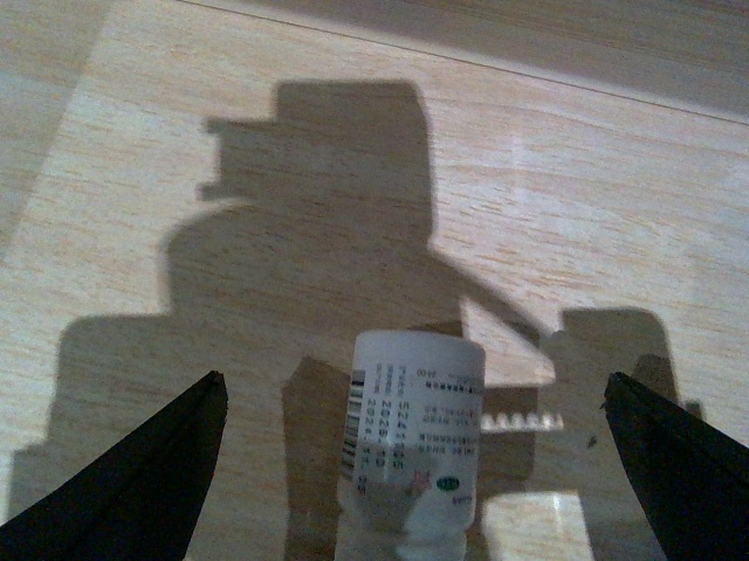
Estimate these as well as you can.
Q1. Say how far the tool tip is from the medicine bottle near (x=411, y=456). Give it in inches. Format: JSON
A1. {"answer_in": 0.6}

